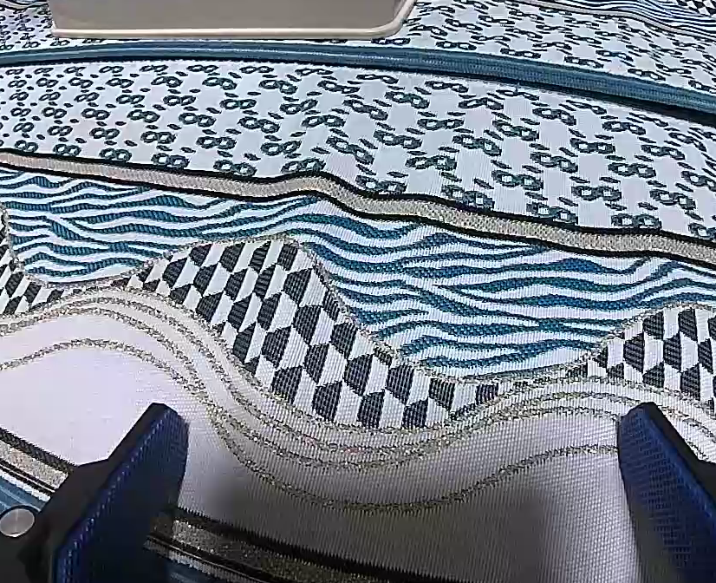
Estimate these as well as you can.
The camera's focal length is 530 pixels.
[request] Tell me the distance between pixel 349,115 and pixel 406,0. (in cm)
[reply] 7.8 cm
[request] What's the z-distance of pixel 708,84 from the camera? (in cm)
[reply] 16.5 cm
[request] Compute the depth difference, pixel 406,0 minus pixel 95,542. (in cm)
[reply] 13.3 cm
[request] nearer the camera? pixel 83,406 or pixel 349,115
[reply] Pixel 83,406
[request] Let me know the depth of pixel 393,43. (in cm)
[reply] 18.9 cm
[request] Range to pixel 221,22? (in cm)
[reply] 19.9 cm
